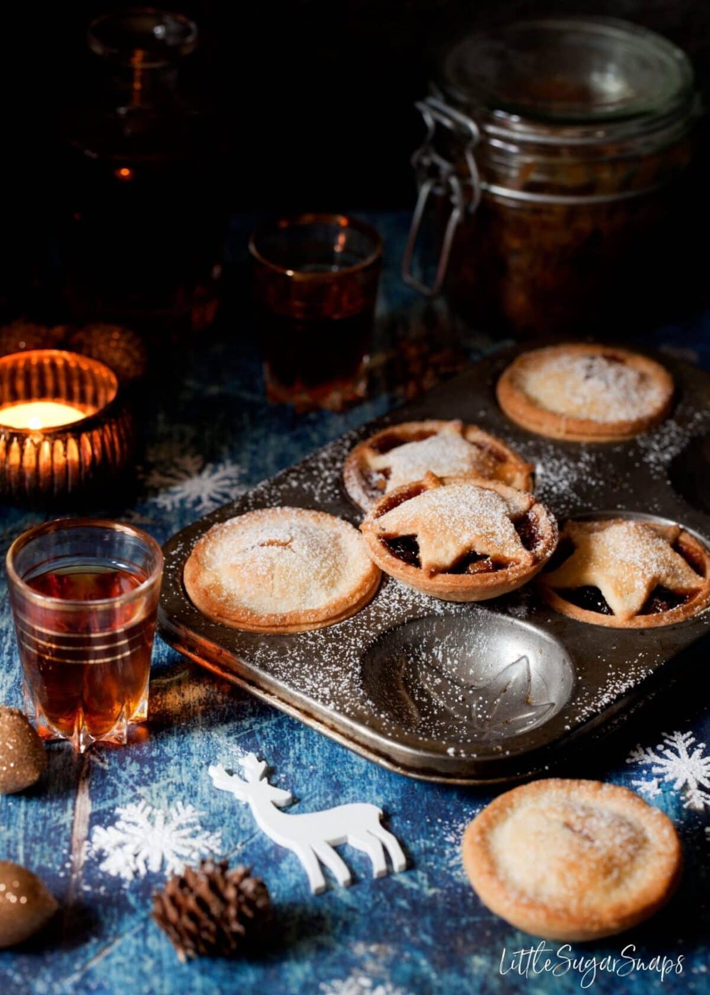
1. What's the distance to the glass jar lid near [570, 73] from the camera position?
about 75.9 cm
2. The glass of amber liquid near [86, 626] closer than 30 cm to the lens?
no
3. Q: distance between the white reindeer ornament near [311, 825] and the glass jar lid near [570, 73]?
about 36.2 cm
